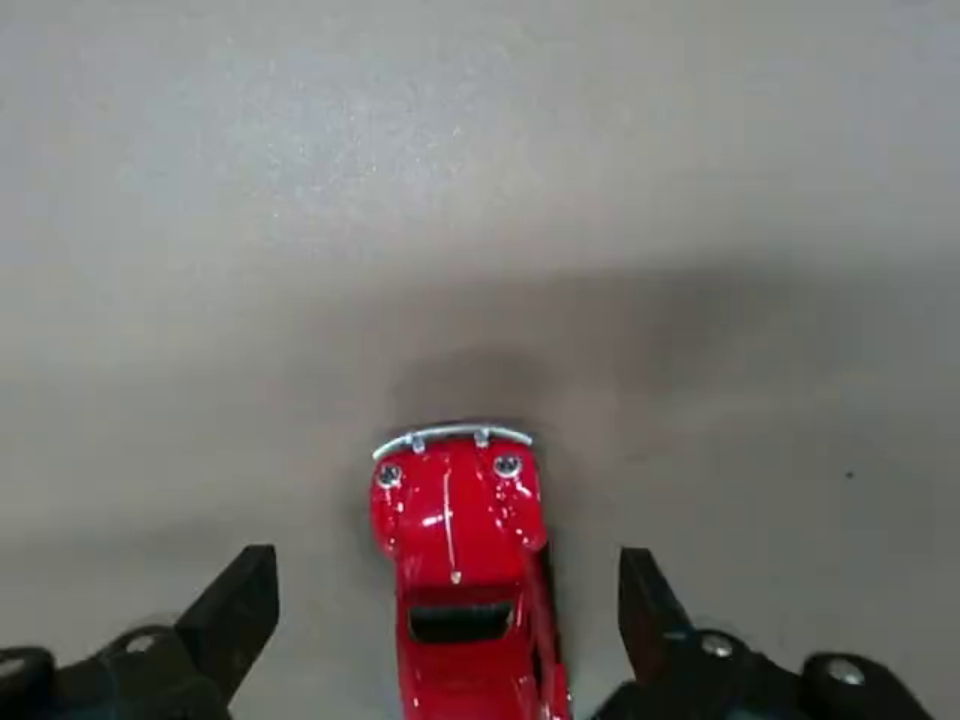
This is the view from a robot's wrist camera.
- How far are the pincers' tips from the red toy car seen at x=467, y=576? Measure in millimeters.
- 13 millimeters
